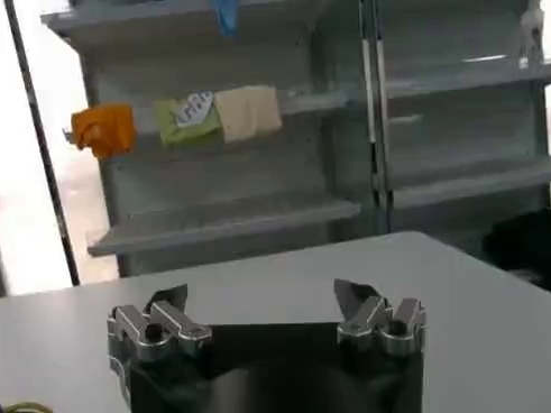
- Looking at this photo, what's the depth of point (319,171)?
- Roughly 159 centimeters.
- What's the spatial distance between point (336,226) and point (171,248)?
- That's roughly 70 centimeters.
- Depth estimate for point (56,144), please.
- Approximately 163 centimeters.
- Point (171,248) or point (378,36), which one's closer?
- Pretty sure it's point (378,36).
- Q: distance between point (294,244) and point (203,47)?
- Close to 89 centimeters.
